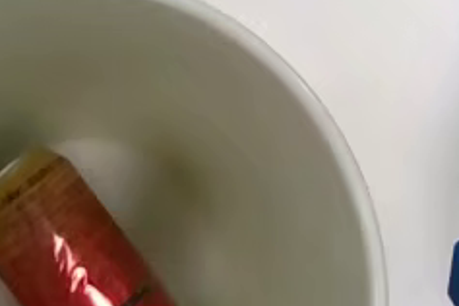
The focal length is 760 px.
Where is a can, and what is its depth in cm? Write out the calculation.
Position in the image: (70, 270)
Endpoints: (19, 303), (119, 230)
Span in the image = √((119 − 19)² + (303 − 230)²) = 124 px
Real span ≈ 6.1 cm
Distance = focal length × real span / span in the image = 760 × 6.1 / 124 = 37.4 cm
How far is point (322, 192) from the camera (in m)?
0.267
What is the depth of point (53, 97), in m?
0.374
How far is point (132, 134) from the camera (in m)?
0.427
